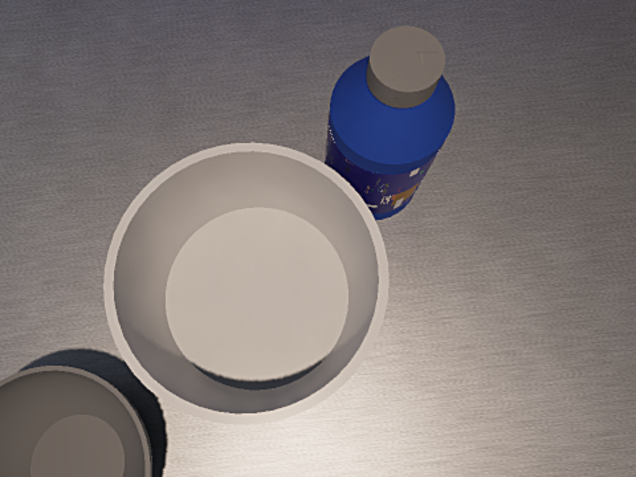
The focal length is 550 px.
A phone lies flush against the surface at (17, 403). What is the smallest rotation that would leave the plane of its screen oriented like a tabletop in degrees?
60
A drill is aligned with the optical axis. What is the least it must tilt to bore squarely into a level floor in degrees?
15
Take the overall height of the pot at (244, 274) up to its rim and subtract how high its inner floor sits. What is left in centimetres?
6
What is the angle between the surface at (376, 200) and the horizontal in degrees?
90
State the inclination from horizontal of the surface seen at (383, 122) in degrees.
58
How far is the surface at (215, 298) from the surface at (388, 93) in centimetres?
16
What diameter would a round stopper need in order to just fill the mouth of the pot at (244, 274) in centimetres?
13
